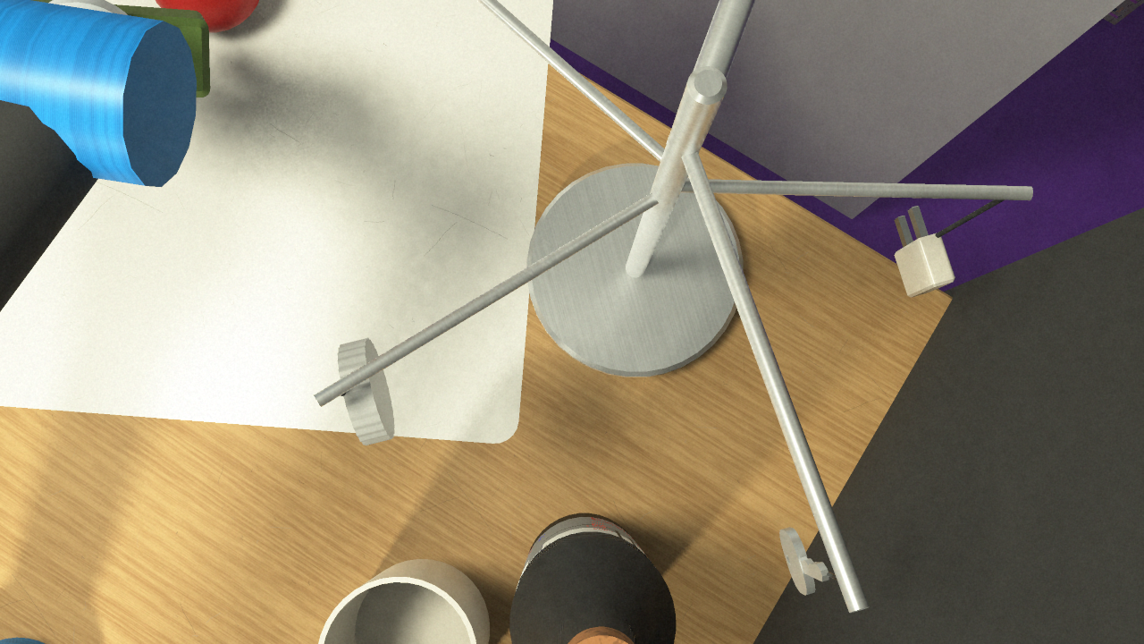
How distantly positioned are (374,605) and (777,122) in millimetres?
936

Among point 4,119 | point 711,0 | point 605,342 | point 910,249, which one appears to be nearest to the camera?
point 4,119

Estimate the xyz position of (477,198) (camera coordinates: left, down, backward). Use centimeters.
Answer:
(6.3, -8.3, -66.8)

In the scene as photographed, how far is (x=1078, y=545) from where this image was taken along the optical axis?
34.0 centimetres

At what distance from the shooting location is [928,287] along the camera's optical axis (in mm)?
524

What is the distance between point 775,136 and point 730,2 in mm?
1032

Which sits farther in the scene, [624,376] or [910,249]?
[624,376]

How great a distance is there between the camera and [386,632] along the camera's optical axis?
0.627m

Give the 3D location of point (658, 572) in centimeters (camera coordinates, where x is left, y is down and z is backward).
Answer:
(-3.9, 11.5, -45.4)

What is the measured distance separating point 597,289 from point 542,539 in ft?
0.570

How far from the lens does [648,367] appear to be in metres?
0.640

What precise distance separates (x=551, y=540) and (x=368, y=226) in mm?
270

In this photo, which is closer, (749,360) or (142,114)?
(142,114)

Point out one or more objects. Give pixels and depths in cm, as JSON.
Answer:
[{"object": "plug", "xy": [921, 257], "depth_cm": 52.1}, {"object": "cap", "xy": [366, 394], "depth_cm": 42.9}]

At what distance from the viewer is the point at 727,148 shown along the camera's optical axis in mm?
1516

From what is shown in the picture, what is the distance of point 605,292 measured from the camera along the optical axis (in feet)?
2.119

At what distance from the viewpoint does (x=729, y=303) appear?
64.6 centimetres

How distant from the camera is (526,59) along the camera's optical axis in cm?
68.0
